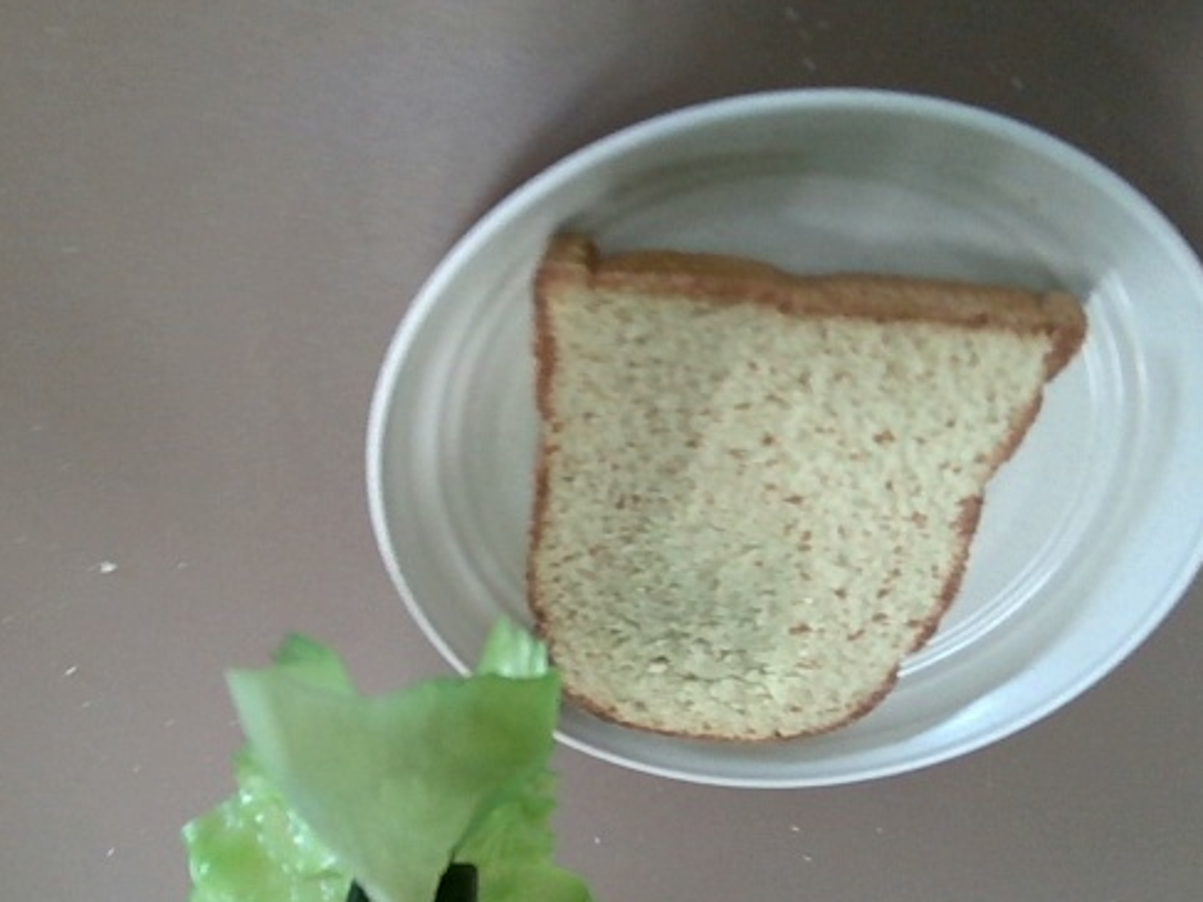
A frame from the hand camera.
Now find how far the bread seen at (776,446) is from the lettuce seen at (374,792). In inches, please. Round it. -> About 5 inches.
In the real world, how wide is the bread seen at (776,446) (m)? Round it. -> Just about 0.11 meters.
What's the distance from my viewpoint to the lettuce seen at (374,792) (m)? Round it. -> It's 0.18 meters away.
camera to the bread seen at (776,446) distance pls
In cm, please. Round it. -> 22 centimeters.
